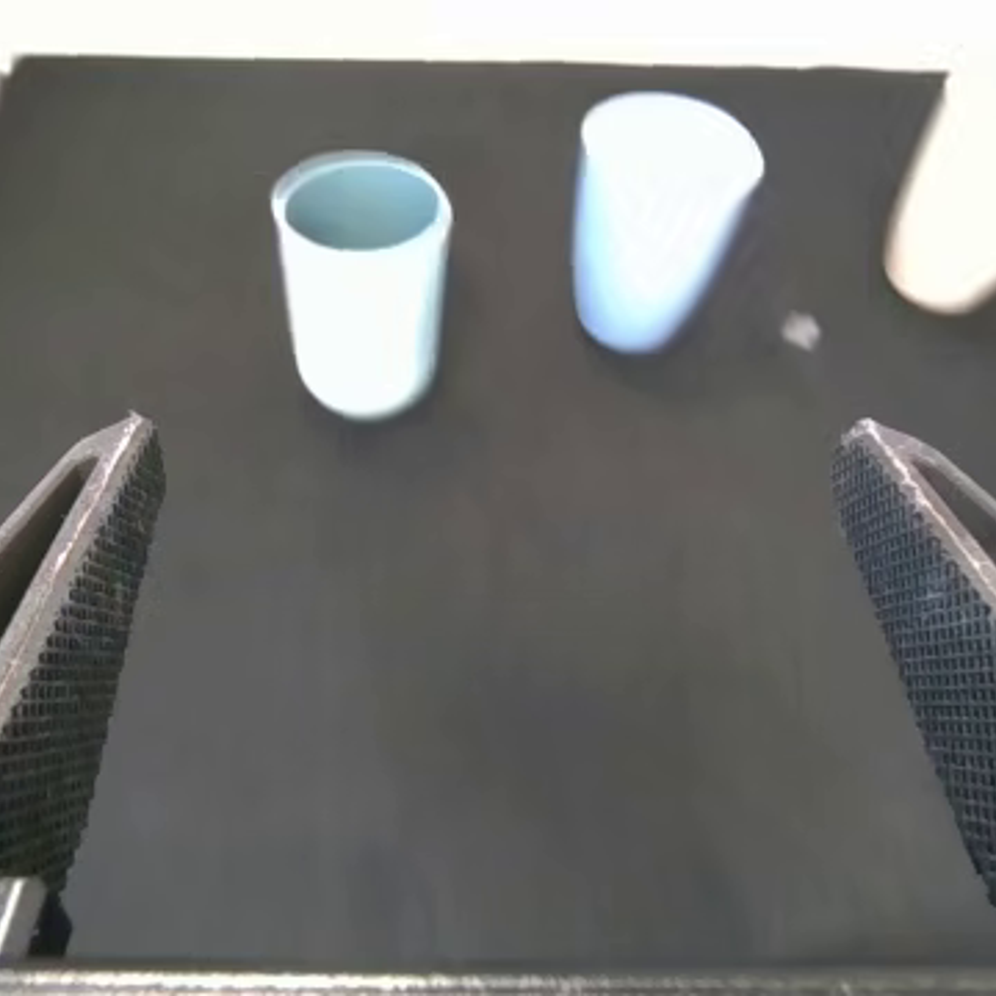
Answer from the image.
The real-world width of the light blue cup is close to 71 millimeters.
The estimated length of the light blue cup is 118 millimeters.
